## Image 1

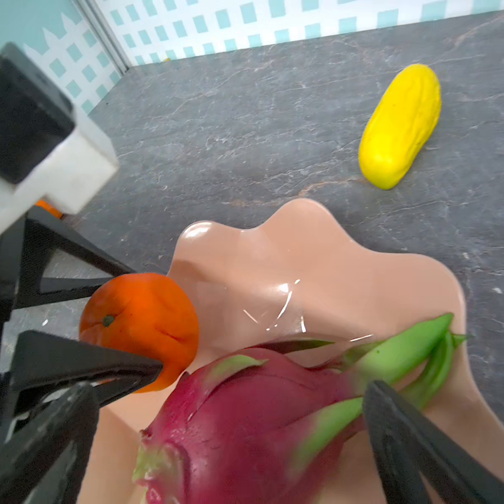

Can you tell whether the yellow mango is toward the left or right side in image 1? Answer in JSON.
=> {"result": "right"}
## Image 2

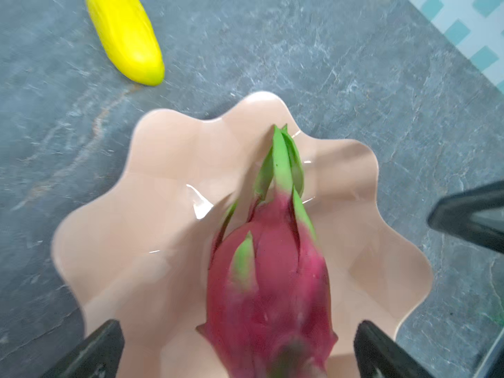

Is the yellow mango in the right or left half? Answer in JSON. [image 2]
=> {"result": "left"}
